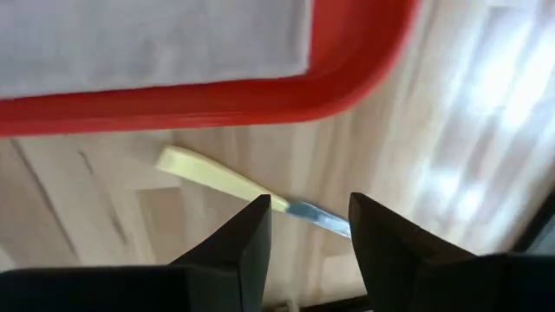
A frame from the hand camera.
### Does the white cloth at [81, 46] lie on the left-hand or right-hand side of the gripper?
left

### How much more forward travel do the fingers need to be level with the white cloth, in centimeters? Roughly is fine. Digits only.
6

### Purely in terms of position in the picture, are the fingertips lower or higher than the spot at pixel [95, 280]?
higher

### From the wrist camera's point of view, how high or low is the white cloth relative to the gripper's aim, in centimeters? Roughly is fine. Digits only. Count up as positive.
6

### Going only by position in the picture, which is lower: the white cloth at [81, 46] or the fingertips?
the fingertips

